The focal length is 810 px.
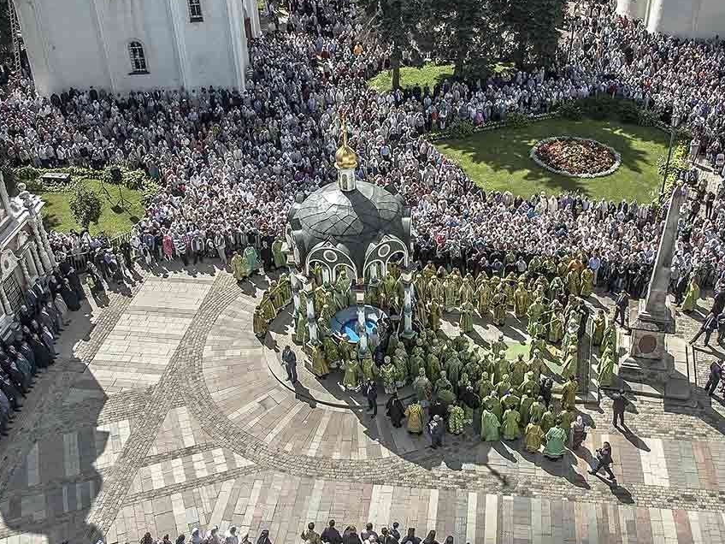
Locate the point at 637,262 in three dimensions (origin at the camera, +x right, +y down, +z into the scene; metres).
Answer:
(8.88, -0.32, 25.90)

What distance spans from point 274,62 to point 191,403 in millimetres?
24951

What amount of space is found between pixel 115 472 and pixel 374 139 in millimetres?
18269

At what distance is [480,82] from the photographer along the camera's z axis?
40.6 meters

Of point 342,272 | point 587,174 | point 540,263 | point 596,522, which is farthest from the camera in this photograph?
point 587,174

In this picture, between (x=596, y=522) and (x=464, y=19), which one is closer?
(x=596, y=522)

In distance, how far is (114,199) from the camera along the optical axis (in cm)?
3424

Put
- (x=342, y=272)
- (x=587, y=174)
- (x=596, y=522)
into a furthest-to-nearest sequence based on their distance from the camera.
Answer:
(x=587, y=174), (x=342, y=272), (x=596, y=522)

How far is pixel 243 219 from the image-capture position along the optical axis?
2935cm

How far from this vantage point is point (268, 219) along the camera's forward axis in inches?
1157

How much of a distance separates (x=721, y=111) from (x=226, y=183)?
70.8 feet

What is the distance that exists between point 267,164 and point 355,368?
44.3 ft

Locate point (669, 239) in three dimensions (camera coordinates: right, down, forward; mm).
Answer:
(8229, -883, 21454)

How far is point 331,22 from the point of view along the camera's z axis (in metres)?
48.0

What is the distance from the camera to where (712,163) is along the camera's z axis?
33.8m

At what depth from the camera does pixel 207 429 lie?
72.8 feet

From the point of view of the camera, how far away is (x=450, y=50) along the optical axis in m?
40.1

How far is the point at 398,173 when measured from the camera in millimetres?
31999

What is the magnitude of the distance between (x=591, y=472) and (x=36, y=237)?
19.3 meters

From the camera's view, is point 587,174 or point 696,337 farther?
point 587,174

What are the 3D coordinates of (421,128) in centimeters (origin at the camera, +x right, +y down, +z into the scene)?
(274, -668, 3801)

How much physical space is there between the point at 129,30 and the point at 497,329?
2550 cm

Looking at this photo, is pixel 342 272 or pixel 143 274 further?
pixel 143 274
